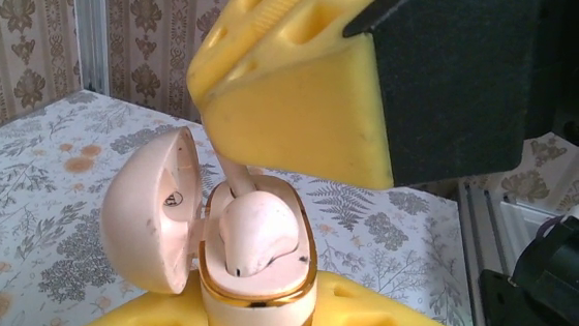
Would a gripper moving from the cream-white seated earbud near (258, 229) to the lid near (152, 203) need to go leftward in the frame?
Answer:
Yes.
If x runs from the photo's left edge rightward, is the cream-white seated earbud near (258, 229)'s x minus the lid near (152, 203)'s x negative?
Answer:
No.
